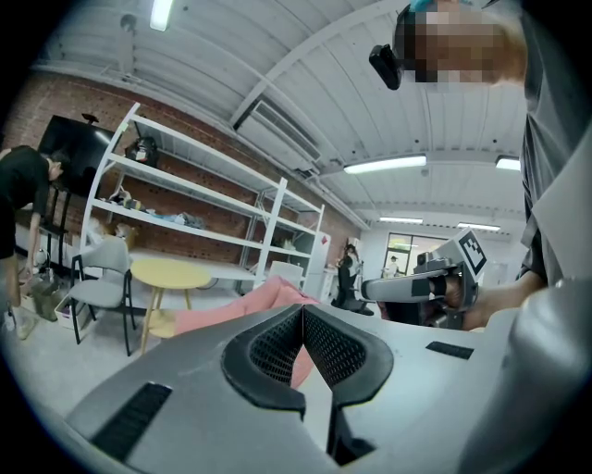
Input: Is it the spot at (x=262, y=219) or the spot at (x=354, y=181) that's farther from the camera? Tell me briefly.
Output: That would be the spot at (x=354, y=181).
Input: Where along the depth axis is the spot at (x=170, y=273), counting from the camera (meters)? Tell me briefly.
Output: About 0.72 m.
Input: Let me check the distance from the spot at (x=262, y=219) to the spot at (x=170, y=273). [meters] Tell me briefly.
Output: My estimate is 1.73 m.
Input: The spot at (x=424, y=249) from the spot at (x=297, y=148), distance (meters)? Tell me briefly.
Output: Roughly 5.24 m.
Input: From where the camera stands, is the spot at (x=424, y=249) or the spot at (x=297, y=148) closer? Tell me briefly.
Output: The spot at (x=297, y=148), I think.
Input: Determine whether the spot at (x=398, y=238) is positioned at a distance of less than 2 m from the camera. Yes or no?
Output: No
